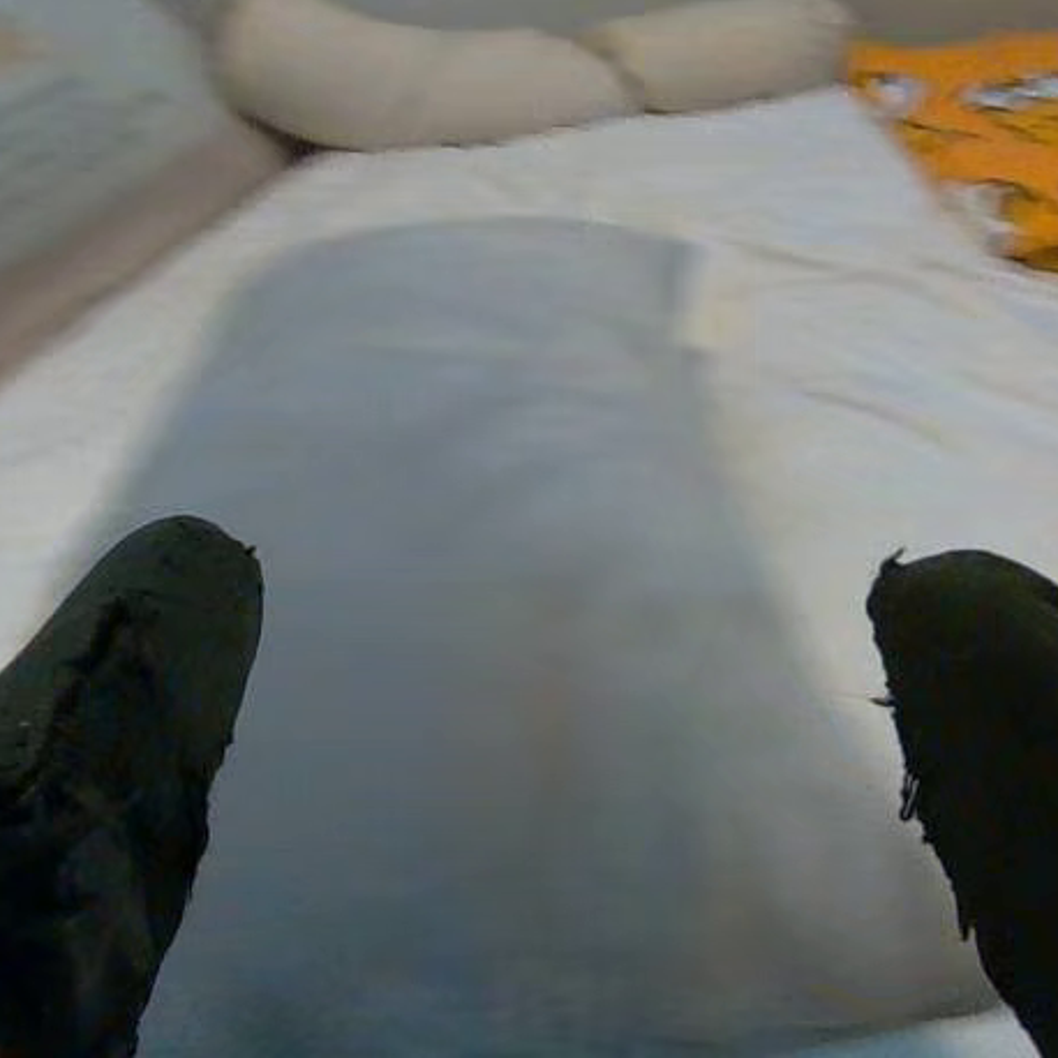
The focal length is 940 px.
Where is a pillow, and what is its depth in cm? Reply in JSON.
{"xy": [761, 42], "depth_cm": 103.7}
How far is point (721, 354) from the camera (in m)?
0.599
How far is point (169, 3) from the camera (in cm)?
104.0
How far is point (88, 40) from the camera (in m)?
0.904
